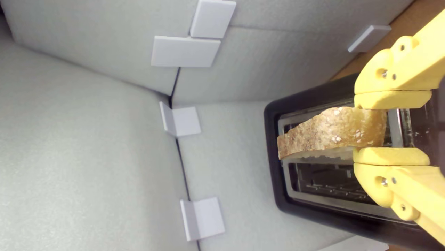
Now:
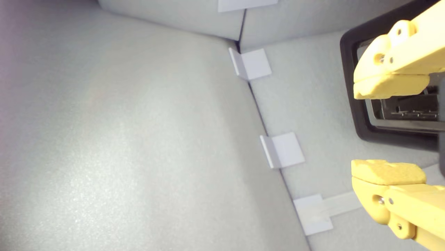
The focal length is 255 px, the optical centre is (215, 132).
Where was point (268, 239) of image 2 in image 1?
out of view
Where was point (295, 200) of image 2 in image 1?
out of view
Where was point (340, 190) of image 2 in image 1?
out of view
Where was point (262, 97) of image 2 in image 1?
[189, 155]
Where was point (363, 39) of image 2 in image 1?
[284, 112]
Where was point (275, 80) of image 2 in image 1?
[203, 139]
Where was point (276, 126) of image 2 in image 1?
[200, 188]
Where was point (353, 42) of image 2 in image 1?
[275, 113]
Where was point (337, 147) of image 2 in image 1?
[258, 215]
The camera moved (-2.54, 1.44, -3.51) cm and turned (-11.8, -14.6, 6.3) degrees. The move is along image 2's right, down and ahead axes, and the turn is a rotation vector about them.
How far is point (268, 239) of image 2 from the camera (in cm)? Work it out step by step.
In image 1: out of view, so can't triangulate
Depth ≈ 43.5 cm
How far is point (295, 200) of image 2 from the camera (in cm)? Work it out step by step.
In image 1: out of view, so can't triangulate
Depth ≈ 57.6 cm
